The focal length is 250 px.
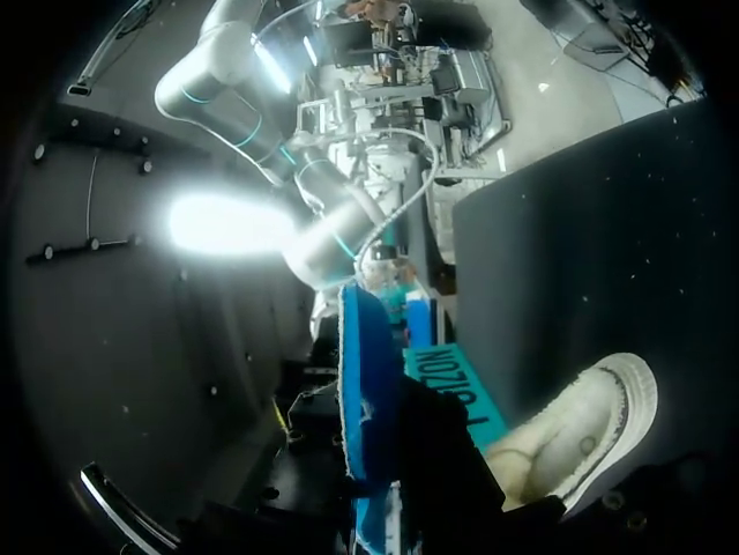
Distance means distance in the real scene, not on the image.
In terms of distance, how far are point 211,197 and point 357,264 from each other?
3.238 meters

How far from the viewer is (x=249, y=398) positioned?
3.046 m

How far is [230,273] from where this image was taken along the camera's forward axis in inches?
119.75

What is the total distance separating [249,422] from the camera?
2892mm

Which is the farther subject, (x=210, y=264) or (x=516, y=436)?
(x=210, y=264)

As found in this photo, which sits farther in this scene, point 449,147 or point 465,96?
point 449,147

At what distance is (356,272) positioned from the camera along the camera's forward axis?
40.3 centimetres

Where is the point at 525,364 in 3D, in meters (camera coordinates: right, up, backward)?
(0.203, -0.108, -0.275)

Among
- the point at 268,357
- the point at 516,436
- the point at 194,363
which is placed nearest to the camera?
the point at 516,436

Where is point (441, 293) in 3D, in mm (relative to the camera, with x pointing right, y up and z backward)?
(372, -45, -1371)

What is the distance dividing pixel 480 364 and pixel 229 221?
3028 mm

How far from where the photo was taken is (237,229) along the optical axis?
2.688 metres

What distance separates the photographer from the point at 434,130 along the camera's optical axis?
2.608 meters

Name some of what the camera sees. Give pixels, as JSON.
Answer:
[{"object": "insole", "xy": [360, 394]}, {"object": "shoe", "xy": [577, 431]}]

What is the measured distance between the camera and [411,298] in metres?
1.650

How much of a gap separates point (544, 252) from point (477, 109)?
76.85 inches

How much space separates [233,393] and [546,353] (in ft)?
11.846

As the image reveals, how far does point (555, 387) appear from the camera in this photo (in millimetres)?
199
